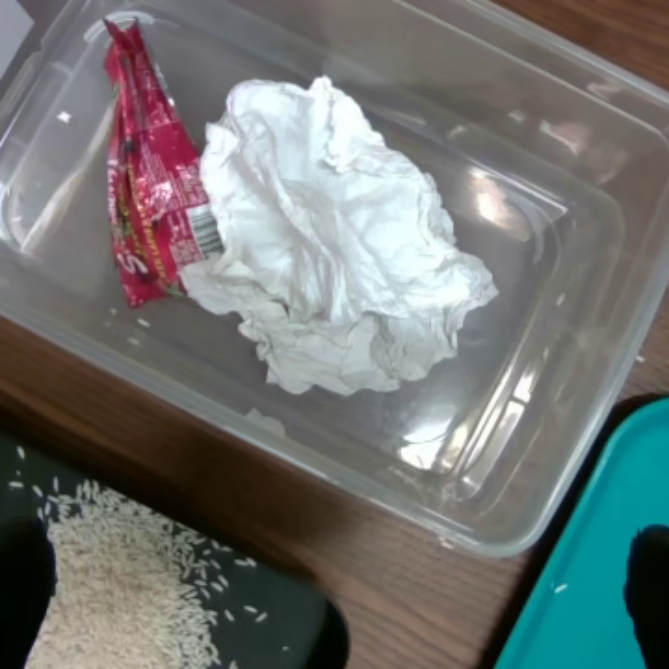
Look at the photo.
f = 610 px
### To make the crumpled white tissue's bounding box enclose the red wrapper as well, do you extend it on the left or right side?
Left

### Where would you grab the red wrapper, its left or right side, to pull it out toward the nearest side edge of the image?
Left

